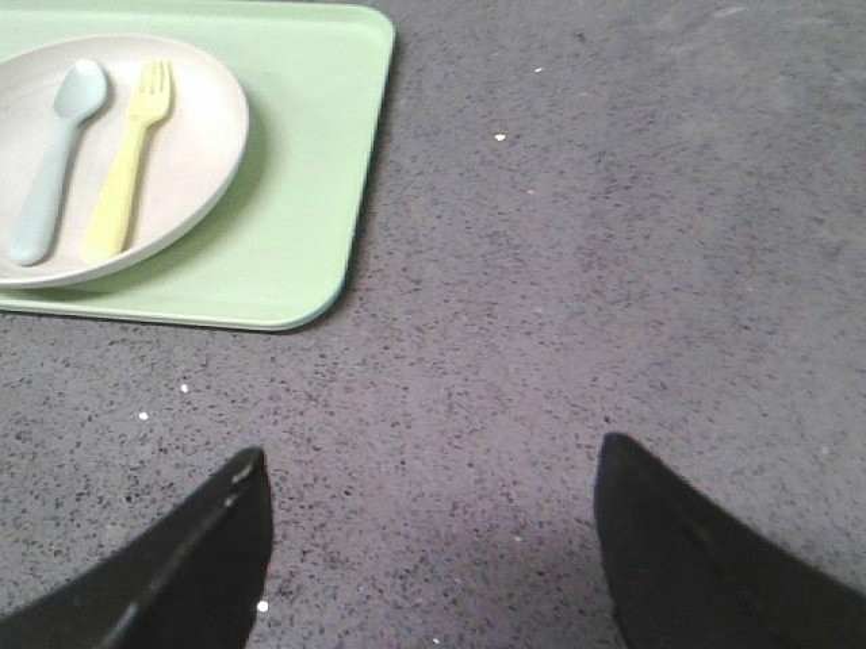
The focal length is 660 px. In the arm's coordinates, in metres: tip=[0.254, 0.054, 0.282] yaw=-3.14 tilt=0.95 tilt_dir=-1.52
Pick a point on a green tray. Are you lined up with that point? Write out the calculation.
Green tray: at (263, 264)
Going straight down, the gripper lands at: (481, 637)
Offset right in the image ≈ -0.106 m
Offset up in the image ≈ 0.181 m
Image right, in the arm's axes = (cos(yaw), sin(yaw)) = (cos(-3.14), sin(-3.14)) = (-1.000, -0.002)
Image up, in the arm's axes = (-sin(yaw), cos(yaw)) = (0.002, -1.000)
Move = offset right × image right + offset up × image up = -0.106 × (-1.000, -0.002) + 0.181 × (0.002, -1.000) = (0.106, -0.181) m
Target = tip + move = (0.254, 0.054) + (0.106, -0.181) = (0.360, -0.127) m
Length of the move = √(0.106² + (-0.181)²) = 0.210 m
Lined up (within 0.02 m)? 0.210 ≥ 0.02, so no
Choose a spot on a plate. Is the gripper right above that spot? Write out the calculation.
Plate: at (194, 154)
Going straight down, the gripper lands at: (481, 637)
Offset right in the image ≈ -0.157 m
Offset up in the image ≈ 0.264 m
Image right, in the arm's axes = (cos(yaw), sin(yaw)) = (cos(-3.14), sin(-3.14)) = (-1.000, -0.002)
Image up, in the arm's axes = (-sin(yaw), cos(yaw)) = (0.002, -1.000)
Move = offset right × image right + offset up × image up = -0.157 × (-1.000, -0.002) + 0.264 × (0.002, -1.000) = (0.158, -0.264) m
Target = tip + move = (0.254, 0.054) + (0.158, -0.264) = (0.412, -0.210) m
Length of the move = √(0.158² + (-0.264)²) = 0.308 m
Lined up (within 0.02 m)? 0.308 ≥ 0.02, so no
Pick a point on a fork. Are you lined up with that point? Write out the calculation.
Fork: at (106, 230)
Going straight down, the gripper lands at: (481, 637)
Offset right in the image ≈ -0.193 m
Offset up in the image ≈ 0.203 m
Image right, in the arm's axes = (cos(yaw), sin(yaw)) = (cos(-3.14), sin(-3.14)) = (-1.000, -0.002)
Image up, in the arm's axes = (-sin(yaw), cos(yaw)) = (0.002, -1.000)
Move = offset right × image right + offset up × image up = -0.193 × (-1.000, -0.002) + 0.203 × (0.002, -1.000) = (0.193, -0.203) m
Target = tip + move = (0.254, 0.054) + (0.193, -0.203) = (0.447, -0.149) m
Length of the move = √(0.193² + (-0.203)²) = 0.280 m
Lined up (within 0.02 m)? 0.280 ≥ 0.02, so no
